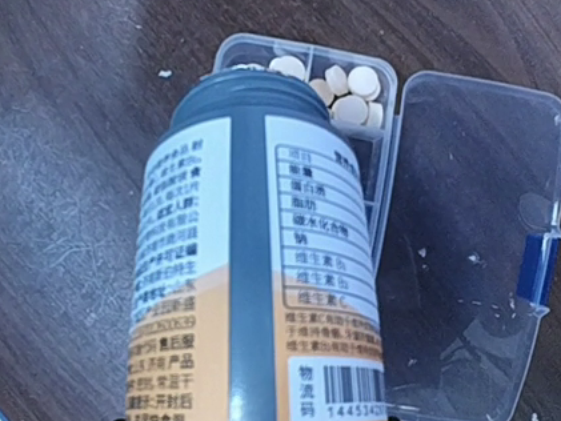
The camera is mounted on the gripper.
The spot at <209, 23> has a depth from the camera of 16.6 cm.
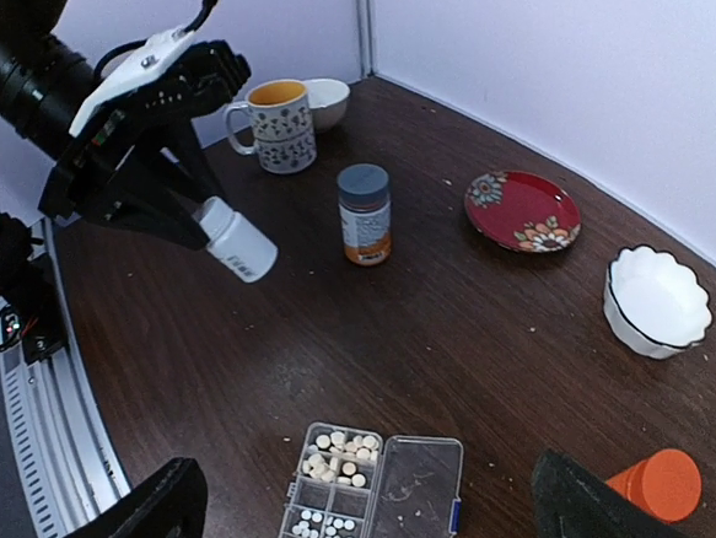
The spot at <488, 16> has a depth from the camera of 57.0 cm.
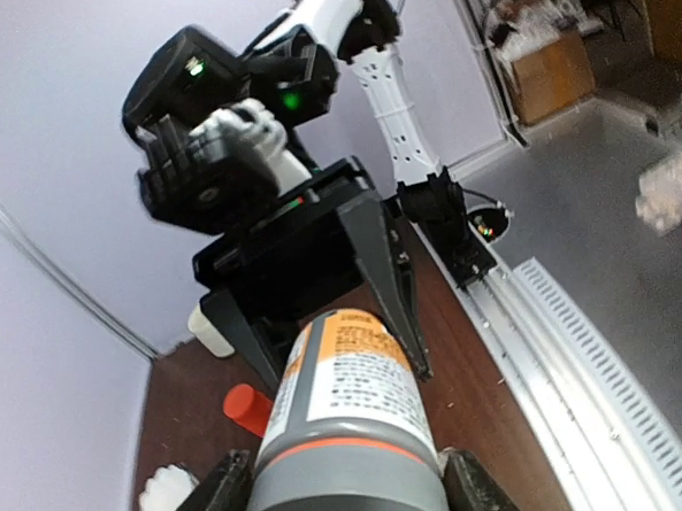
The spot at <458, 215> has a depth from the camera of 55.8 cm.
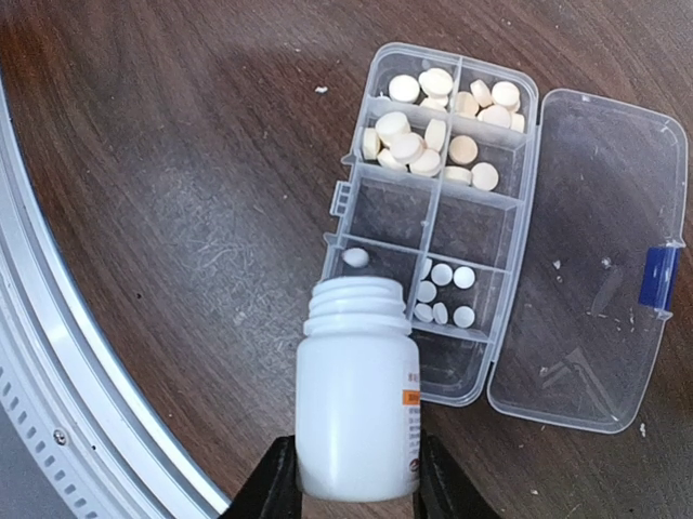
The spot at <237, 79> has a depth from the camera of 14.5 cm.
